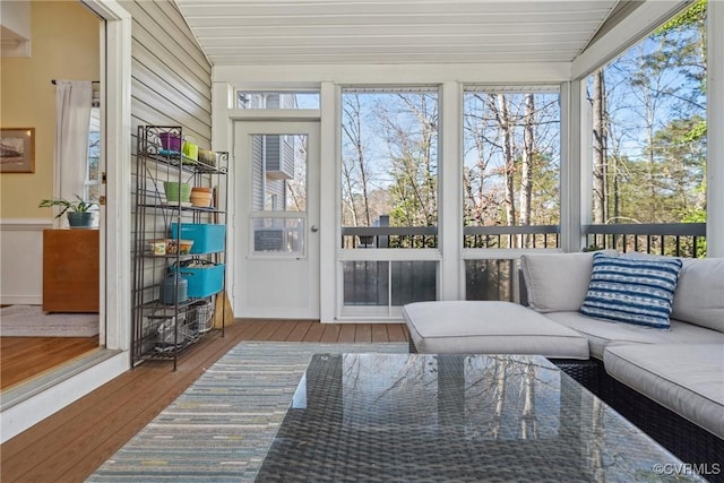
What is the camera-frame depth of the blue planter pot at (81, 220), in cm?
368.4
